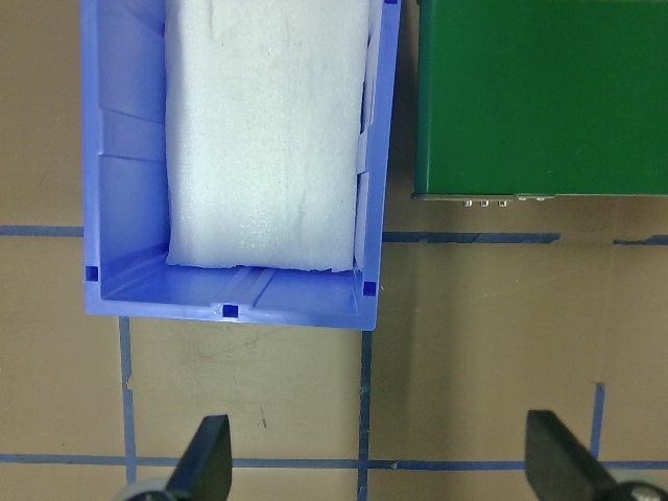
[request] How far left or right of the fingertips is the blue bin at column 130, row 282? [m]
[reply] 0.172 m to the left
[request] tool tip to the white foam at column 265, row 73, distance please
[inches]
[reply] 13.2 in
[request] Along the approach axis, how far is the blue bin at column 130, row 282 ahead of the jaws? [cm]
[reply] 21.3 cm
